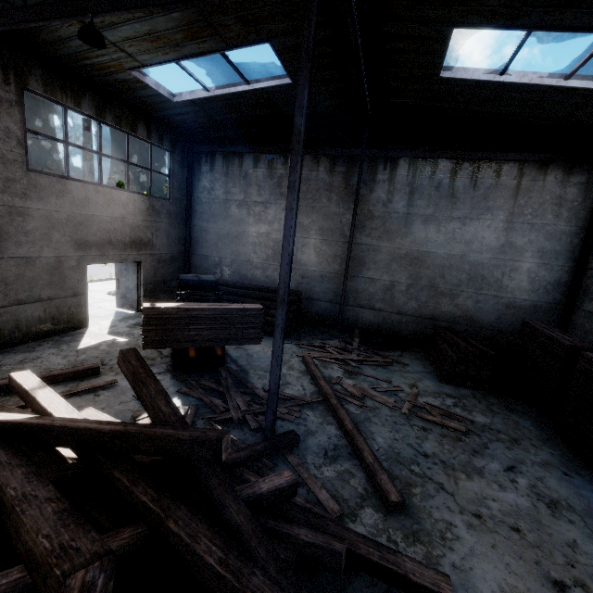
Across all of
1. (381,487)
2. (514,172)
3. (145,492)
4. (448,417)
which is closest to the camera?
(145,492)

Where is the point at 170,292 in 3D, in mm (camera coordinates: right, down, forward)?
(-5994, -199, 14156)

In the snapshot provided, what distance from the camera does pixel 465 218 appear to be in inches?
434

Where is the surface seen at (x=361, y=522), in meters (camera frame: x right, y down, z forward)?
(0.93, 3.21, 4.21)

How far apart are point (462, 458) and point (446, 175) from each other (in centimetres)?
953

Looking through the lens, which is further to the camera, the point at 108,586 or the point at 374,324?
the point at 374,324

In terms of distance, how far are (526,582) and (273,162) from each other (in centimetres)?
1360

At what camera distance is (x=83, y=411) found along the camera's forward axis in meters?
4.51

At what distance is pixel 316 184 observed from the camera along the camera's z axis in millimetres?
12430

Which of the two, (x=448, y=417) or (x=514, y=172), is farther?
(x=514, y=172)

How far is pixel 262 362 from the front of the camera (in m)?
9.05

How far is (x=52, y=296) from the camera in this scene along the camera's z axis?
29.8ft

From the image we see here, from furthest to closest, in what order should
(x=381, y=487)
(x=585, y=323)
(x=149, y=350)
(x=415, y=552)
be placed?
(x=585, y=323), (x=149, y=350), (x=381, y=487), (x=415, y=552)

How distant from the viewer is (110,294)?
15.4 metres

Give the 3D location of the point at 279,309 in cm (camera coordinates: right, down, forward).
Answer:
(-28, 22, 484)

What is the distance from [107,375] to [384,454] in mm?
6652

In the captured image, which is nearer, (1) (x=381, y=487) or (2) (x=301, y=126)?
(2) (x=301, y=126)

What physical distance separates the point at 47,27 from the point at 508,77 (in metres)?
11.3

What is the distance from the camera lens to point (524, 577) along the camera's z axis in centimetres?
371

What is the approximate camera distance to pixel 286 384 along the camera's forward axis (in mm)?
7859

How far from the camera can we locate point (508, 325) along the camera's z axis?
11.2 m

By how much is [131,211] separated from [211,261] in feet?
13.6

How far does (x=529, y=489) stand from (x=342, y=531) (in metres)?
3.90
